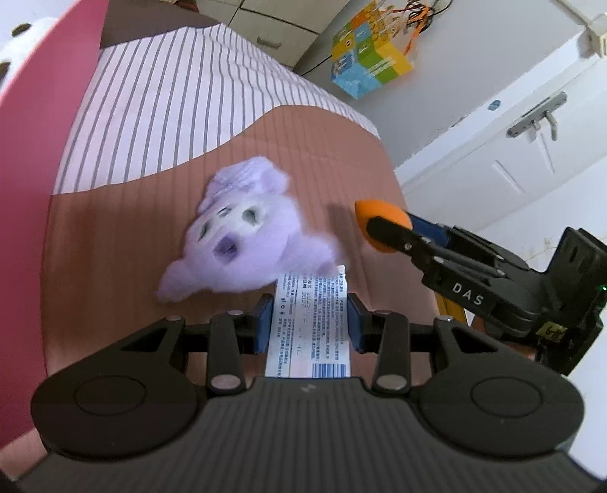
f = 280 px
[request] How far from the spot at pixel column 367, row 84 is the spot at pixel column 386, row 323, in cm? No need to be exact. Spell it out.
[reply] seventy-four centimetres
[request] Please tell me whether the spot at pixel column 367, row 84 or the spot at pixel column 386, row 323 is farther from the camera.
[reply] the spot at pixel column 367, row 84
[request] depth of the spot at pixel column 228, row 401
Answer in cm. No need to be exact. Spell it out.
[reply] five centimetres
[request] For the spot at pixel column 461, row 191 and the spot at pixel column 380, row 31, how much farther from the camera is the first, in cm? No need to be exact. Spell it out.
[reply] thirty-one centimetres
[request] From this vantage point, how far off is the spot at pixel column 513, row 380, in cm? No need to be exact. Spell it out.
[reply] five centimetres
